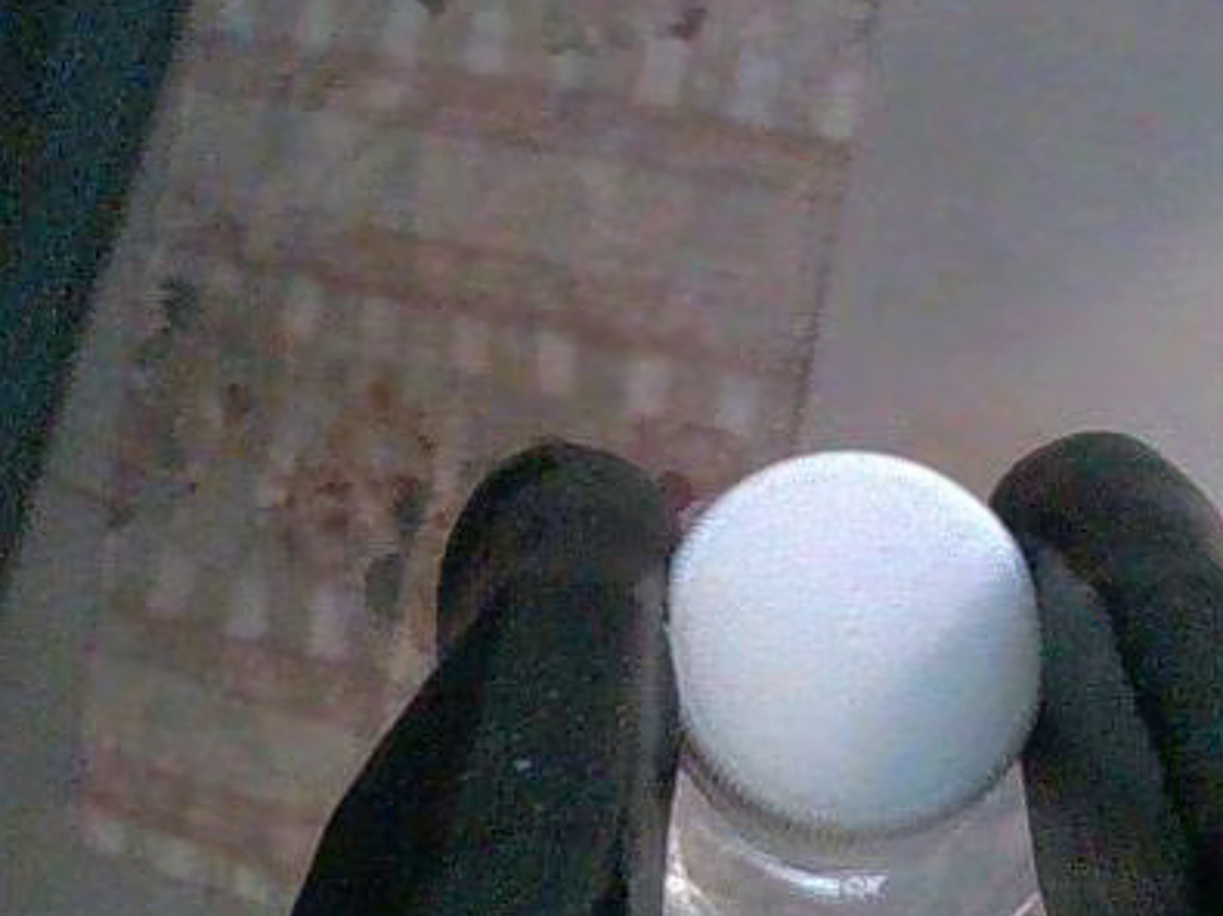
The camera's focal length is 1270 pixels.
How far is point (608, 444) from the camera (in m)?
0.710
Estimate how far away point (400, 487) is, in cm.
73.2
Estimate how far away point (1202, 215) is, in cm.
65.2
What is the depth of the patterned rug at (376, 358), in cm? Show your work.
Physical span ~ 38.7 cm
Edges: (150, 323), (793, 424)
Span in the image = sqrt((793 - 150)**2 + (424 - 323)**2) = 651 px
Depth = focal length * physical span / span in the image = 1270 * 38.7 / 651 = 75.5 cm
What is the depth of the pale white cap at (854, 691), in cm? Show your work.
Physical span ~ 2.6 cm
Edges: (854, 453), (854, 833)
Span in the image = 833 - 453 = 380 px
Depth = focal length * physical span / span in the image = 1270 * 2.6 / 380 = 8.7 cm
